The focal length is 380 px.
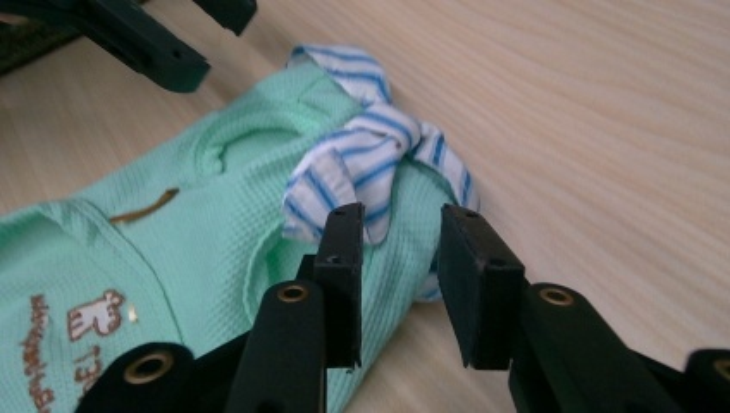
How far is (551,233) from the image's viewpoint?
0.515ft

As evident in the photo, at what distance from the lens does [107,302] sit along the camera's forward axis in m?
0.169

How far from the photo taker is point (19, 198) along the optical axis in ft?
0.676

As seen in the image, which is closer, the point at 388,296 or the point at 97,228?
the point at 388,296

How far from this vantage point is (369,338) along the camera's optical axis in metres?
0.117

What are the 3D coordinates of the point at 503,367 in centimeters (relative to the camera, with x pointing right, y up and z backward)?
(2.8, -3.2, -7.4)

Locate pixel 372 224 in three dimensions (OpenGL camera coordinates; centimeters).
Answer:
(0.3, -0.6, -12.4)

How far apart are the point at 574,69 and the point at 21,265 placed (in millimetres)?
297

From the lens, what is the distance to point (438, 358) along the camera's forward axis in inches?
5.53

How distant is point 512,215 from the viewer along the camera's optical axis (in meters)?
0.163

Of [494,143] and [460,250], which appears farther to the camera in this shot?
[494,143]

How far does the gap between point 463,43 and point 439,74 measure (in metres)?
0.028

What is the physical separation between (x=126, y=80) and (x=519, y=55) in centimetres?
24.3

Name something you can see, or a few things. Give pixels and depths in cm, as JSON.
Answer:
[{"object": "striped collar", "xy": [362, 147], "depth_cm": 12.7}]

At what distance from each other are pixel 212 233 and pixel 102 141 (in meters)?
0.122

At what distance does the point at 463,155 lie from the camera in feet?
0.590

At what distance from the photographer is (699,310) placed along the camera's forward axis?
0.447 feet
